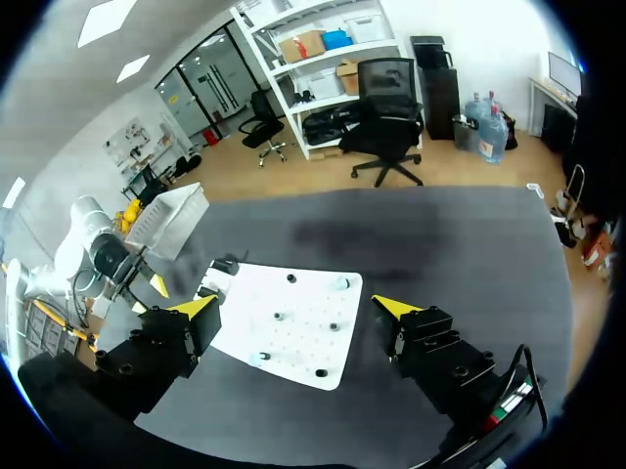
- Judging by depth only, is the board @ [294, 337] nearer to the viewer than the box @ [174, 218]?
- Yes
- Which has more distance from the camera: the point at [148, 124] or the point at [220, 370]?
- I'd go with the point at [148, 124].
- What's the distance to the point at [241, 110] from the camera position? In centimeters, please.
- Estimated at 365.9 centimetres.
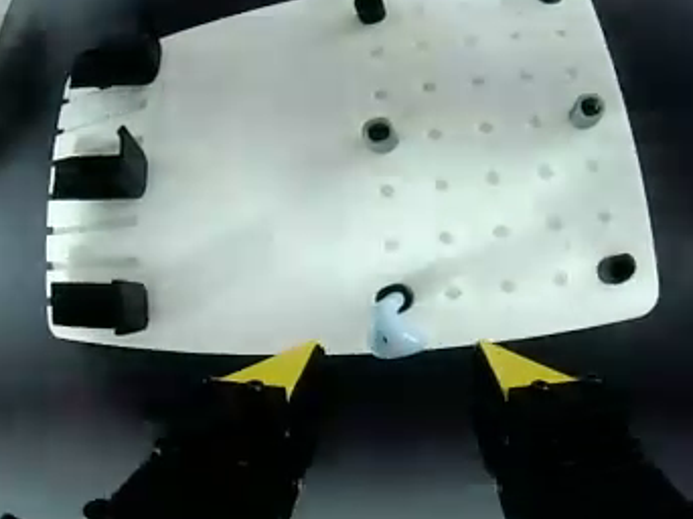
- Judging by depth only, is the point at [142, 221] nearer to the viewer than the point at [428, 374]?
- No
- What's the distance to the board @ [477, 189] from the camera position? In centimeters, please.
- Estimated at 15.0 centimetres.
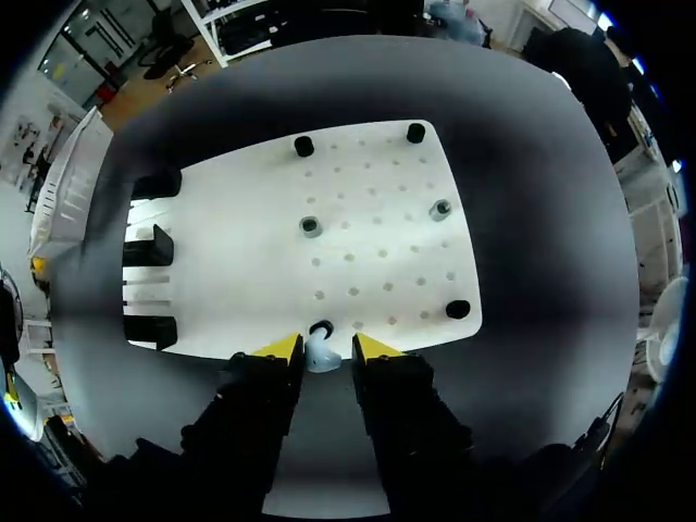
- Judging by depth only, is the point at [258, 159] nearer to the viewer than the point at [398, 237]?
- No
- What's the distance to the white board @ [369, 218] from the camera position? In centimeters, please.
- Estimated at 13.9 centimetres.
